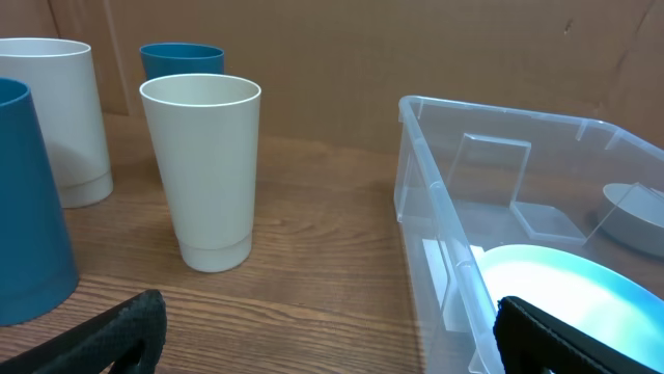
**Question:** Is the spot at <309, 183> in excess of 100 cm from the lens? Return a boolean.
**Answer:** false

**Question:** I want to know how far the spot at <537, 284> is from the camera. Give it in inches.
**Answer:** 12.8 in

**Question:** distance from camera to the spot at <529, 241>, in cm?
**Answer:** 41.5 cm

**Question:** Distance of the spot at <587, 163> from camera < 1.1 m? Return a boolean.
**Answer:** true

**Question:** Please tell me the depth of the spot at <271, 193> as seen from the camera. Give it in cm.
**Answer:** 45.4 cm

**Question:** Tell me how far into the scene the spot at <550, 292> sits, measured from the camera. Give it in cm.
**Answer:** 31.8 cm

